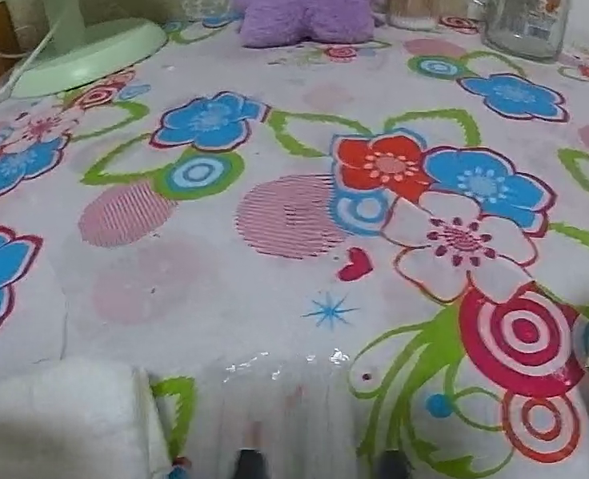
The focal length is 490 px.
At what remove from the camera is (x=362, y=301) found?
0.188 metres

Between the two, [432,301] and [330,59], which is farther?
[330,59]

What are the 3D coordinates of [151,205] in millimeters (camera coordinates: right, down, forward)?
(-73, -19, 248)

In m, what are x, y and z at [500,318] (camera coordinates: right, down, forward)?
(0.080, 0.028, 0.178)

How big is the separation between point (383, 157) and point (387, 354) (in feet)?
0.434

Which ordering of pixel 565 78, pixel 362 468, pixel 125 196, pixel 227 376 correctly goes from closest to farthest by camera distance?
pixel 362 468
pixel 227 376
pixel 125 196
pixel 565 78

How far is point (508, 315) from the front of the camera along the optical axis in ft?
0.585

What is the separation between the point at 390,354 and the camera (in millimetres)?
168

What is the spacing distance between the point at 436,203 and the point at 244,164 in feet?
0.345

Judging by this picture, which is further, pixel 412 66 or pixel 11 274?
pixel 412 66

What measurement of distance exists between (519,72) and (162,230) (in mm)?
328

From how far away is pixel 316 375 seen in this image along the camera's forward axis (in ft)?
0.537

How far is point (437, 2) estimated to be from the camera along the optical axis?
452mm

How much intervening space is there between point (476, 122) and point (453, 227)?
11.7 cm

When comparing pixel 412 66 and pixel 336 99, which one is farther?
pixel 412 66

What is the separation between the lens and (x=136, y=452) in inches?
5.48

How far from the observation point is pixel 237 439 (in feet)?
0.482

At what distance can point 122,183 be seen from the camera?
269 mm

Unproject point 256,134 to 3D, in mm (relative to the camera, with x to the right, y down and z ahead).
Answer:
(-23, -65, 297)

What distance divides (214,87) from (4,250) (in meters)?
0.198

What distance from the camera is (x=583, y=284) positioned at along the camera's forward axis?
188mm

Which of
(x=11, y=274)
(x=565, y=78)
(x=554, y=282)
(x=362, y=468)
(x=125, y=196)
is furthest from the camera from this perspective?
(x=565, y=78)
